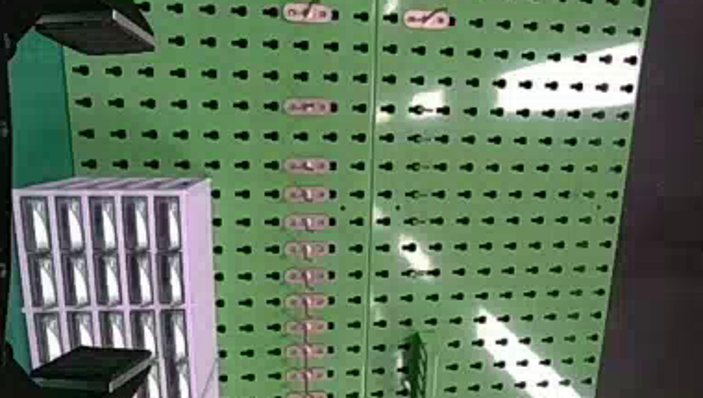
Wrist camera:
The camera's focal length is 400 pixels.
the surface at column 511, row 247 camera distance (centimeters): 77.3
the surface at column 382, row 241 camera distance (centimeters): 72.9
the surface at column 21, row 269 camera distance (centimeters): 51.6
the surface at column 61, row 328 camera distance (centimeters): 53.4
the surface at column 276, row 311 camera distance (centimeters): 72.8
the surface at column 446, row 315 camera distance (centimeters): 77.1
